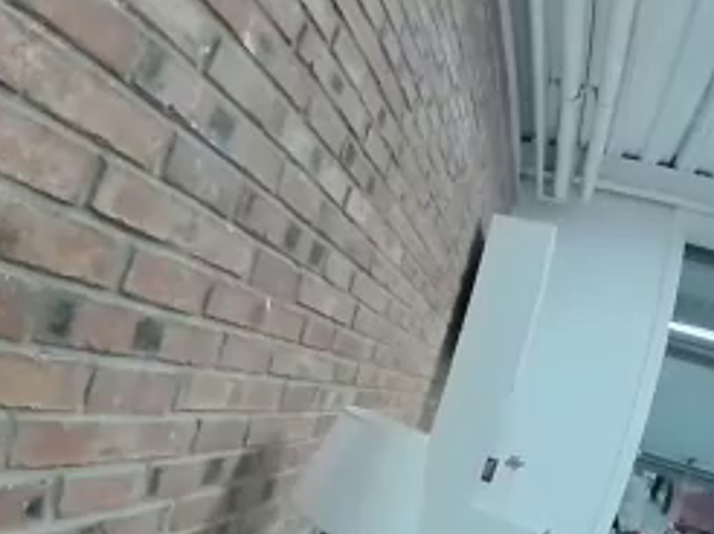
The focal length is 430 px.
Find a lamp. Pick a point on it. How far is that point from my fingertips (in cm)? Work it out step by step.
Where the fingertips would meet: at (359, 523), depth ~ 11.0 cm
Lamp: at (361, 489), depth ~ 59.9 cm
Forward = object depth - fingertip depth = 59.9 - 11.0 = 48.9 cm
Right of the fingertips ~ 3.8 cm
Down from the fingertips ~ 18.4 cm
Total distance = sqrt(forward**2 + right**2 + down**2) = sqrt(48.9**2 + 3.8**2 + 18.4**2) = 52.4 cm
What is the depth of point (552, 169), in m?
2.44
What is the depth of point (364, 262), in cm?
87.1
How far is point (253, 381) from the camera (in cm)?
63.3
